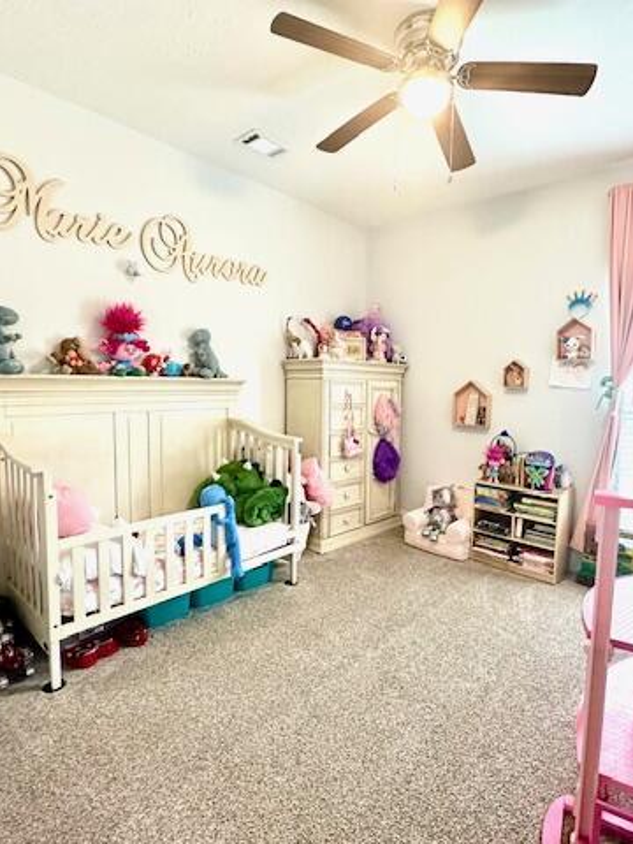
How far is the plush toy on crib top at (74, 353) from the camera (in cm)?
228.7
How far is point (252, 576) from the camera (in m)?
2.646
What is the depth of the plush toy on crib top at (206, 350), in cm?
283.8
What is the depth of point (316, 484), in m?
2.998
